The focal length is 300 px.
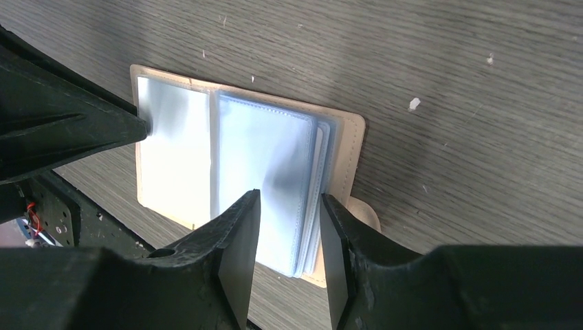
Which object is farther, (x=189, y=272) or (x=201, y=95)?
(x=201, y=95)

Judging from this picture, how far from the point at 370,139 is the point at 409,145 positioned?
0.017 meters

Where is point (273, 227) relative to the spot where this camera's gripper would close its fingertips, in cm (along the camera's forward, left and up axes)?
(2.0, 0.8, -1.8)

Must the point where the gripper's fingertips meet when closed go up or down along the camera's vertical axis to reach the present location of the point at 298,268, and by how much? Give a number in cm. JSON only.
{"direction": "down", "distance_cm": 4.2}

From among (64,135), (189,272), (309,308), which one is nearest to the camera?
(189,272)

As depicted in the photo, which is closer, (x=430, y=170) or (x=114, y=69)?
(x=430, y=170)

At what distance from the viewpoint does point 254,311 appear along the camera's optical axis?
0.219 metres

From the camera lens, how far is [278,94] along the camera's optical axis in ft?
0.495

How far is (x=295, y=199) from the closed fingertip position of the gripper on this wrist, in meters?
0.008

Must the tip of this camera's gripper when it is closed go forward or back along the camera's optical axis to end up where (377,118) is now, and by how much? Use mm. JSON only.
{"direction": "back", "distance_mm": 19}

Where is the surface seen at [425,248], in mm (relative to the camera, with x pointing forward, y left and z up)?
(139, -62, -39)

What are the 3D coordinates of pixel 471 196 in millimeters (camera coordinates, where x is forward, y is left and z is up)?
(123, -74, -13)

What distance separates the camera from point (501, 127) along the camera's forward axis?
4.35 inches

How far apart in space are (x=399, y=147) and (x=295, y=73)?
59mm

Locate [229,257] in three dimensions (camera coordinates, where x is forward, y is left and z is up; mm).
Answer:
(83, 18, -25)

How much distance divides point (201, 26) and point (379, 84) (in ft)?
0.332

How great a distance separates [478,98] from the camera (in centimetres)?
11.1

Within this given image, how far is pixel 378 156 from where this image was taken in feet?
0.447

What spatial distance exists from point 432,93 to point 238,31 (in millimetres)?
97

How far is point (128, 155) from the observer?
0.232 meters

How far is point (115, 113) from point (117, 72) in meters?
0.051

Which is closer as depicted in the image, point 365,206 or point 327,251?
point 327,251

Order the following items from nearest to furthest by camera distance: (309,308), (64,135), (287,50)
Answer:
(287,50), (64,135), (309,308)

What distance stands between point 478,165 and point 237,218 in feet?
0.316

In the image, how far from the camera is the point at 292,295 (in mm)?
194

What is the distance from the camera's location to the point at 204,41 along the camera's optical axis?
0.162 meters

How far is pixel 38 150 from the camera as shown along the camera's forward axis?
161 mm
